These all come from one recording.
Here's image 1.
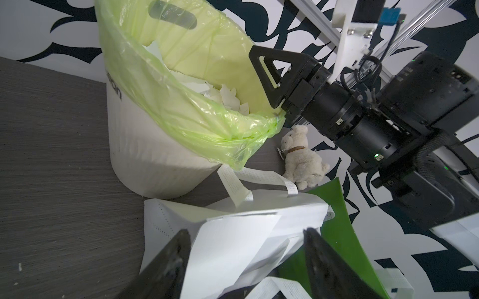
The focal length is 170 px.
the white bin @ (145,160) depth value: 23 cm
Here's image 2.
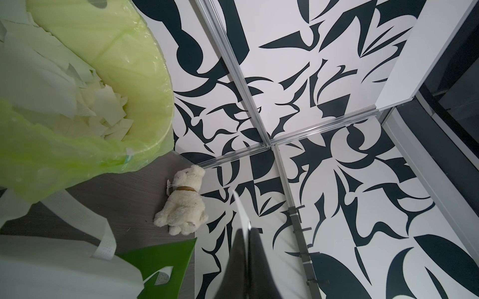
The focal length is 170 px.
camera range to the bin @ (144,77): 32 cm
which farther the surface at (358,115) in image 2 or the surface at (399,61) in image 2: The surface at (358,115) in image 2
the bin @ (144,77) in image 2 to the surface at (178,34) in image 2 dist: 17 cm
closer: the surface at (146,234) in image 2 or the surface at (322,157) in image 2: The surface at (146,234) in image 2
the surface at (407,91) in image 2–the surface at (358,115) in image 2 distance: 23 cm
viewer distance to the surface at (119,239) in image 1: 30 cm
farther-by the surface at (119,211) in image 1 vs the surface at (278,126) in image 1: 9 cm
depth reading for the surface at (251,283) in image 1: 24 cm
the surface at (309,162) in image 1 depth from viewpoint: 62 cm
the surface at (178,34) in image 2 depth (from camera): 42 cm
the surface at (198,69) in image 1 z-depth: 39 cm
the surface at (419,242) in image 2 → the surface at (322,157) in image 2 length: 41 cm
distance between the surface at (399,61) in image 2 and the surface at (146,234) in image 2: 102 cm
